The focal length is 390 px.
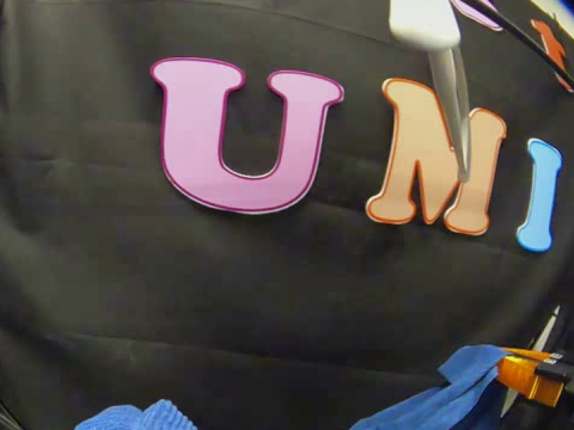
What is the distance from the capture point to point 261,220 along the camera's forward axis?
63.7 cm

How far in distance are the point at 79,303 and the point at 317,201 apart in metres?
0.469

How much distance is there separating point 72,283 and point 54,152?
0.884ft

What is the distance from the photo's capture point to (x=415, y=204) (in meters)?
0.674

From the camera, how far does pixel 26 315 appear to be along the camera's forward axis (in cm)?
56.7

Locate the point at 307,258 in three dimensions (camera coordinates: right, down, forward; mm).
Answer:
(38, 82, 666)

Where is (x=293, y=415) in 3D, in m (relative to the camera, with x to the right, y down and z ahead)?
(0.055, 0.464, 0.725)

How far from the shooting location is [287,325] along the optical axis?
2.237 ft

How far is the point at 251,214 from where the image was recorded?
0.631m

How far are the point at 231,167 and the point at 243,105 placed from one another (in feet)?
0.390

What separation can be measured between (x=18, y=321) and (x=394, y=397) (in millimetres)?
827

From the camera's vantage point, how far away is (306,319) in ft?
2.256

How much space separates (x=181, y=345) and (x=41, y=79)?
60.5cm

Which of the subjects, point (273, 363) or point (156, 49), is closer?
point (156, 49)

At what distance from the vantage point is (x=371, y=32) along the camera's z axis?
644mm

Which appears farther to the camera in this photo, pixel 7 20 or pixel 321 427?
pixel 321 427

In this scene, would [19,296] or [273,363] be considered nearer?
[19,296]

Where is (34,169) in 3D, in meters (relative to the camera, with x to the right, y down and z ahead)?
(-0.410, -0.103, 0.535)

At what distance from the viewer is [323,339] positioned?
27.63 inches

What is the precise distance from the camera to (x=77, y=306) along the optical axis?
1.924 feet

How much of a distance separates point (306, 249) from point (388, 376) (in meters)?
0.371
